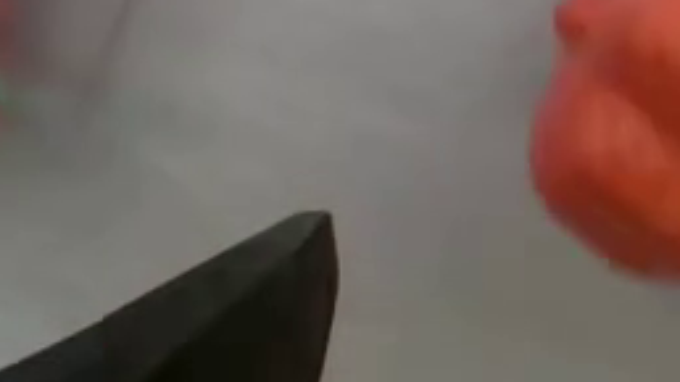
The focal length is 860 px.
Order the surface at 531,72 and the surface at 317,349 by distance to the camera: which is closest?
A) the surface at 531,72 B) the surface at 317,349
B
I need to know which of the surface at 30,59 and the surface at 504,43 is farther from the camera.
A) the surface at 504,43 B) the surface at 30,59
B
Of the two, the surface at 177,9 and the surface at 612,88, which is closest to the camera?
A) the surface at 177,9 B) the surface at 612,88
B
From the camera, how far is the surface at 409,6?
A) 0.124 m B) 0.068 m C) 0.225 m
C
